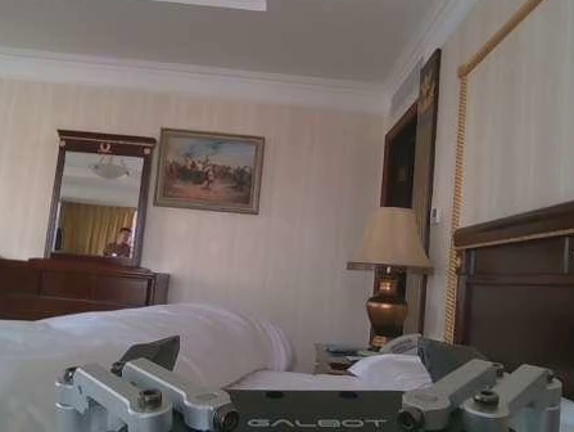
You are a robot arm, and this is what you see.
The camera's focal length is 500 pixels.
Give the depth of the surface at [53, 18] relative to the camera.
Looks like 331.6 centimetres.
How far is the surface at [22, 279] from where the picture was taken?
It's roughly 324.8 centimetres from the lens.
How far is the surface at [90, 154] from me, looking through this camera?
Around 379.9 centimetres.
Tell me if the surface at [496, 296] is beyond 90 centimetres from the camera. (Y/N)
Y
